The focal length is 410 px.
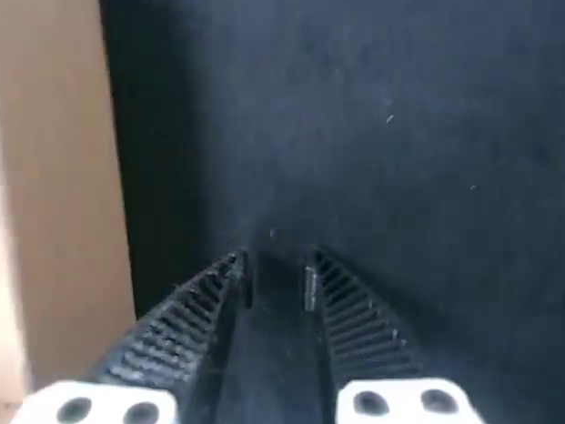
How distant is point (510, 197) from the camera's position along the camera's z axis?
124 mm

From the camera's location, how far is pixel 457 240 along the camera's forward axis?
0.13m

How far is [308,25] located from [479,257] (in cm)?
9.0

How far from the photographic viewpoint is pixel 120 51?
145mm

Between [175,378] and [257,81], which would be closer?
[175,378]

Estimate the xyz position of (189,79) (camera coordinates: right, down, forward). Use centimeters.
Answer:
(-3.2, -4.6, 14.2)

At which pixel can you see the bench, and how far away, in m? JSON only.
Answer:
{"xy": [404, 133], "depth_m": 0.128}

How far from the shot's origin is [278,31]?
0.13m

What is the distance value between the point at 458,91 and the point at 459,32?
0.054 feet

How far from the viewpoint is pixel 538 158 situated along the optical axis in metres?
0.12

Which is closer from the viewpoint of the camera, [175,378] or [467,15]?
[175,378]

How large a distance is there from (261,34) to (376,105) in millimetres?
43

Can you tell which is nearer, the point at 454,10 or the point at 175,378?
the point at 175,378

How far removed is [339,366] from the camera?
0.09m

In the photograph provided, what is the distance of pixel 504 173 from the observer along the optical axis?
0.12 metres

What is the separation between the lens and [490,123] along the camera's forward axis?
0.12 metres

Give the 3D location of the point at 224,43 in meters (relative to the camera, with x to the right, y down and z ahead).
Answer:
(-0.019, -0.056, 0.136)

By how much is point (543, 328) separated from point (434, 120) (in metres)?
0.07
